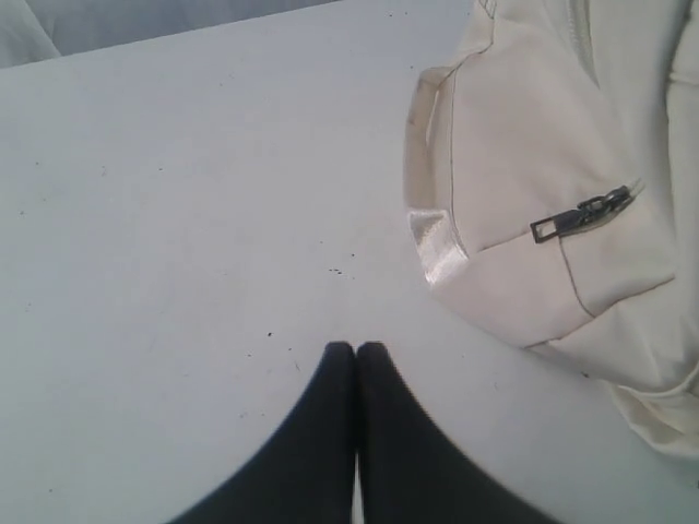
### How far into the scene is the spot at 40,302, counting from the camera, in inches? Answer in JSON.
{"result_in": 14.3}

### How much distance separates the camera from the spot at 137,312, in inches? Answer in JSON.
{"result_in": 13.5}

### The spot at 40,302 is how far from the spot at 191,71, in inches? Answer in JSON.
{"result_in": 12.5}

### What's the straight distance from the spot at 176,75 over to the spot at 635,346, in inches? Answer in JSON.
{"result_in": 20.8}

### What is the depth value of the spot at 519,354, in inches? Answer in JSON.
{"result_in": 10.8}

